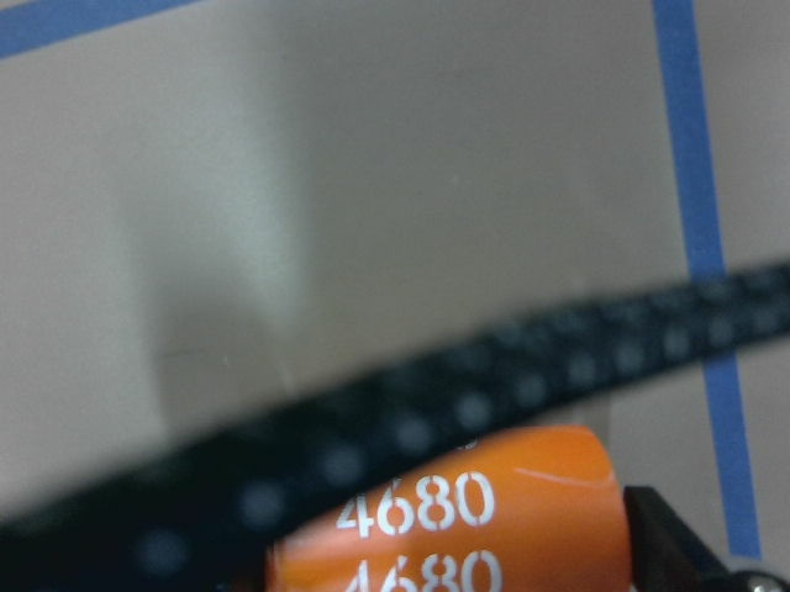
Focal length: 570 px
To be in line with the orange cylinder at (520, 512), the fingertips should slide 0.6 in to the right.
